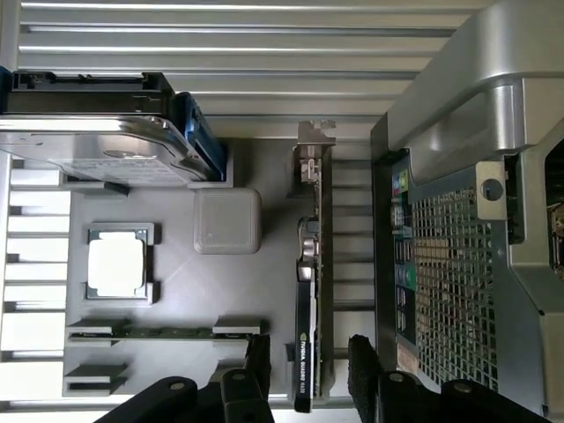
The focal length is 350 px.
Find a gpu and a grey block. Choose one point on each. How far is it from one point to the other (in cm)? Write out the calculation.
Gpu: at (308, 292), depth: about 21.1 cm
Grey block: at (227, 221), depth: about 14.8 cm
Gap in the image plane: about 5.9 cm
Depth gap = 21.1 - 14.8 = 6.3 cm
Distance = sqrt(gap in the image plane^2 + depth gap^2) = sqrt(5.9^2 + 6.3^2) = 8.6 cm
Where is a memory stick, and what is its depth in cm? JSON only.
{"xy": [168, 331], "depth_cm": 27.1}
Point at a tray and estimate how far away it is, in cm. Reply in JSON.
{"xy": [177, 295], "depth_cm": 28.4}
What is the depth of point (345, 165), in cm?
29.9
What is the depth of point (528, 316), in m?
0.127
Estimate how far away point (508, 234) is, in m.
0.141
